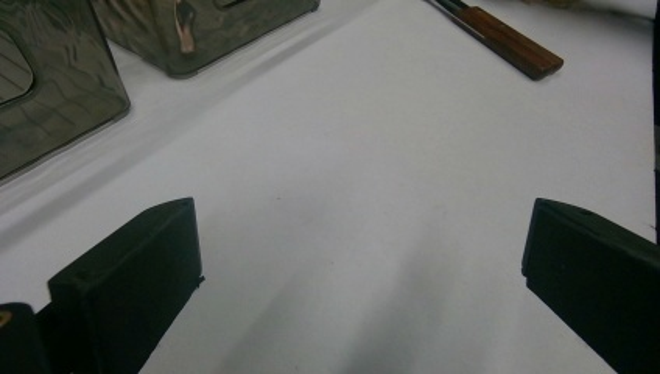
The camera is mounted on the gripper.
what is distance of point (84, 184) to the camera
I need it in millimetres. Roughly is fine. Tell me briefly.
Approximately 153 mm.
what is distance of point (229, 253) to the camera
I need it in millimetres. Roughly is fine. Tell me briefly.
Approximately 142 mm.
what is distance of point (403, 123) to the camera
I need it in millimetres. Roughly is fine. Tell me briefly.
Approximately 208 mm.
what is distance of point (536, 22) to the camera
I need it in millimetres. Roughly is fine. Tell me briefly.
Approximately 329 mm.
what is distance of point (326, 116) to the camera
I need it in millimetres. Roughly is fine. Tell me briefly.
Approximately 204 mm.
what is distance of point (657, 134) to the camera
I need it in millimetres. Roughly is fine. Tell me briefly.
Approximately 235 mm.
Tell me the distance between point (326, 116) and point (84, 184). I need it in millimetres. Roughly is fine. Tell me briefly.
~128 mm
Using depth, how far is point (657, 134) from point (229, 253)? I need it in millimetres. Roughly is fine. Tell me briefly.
It's about 294 mm.
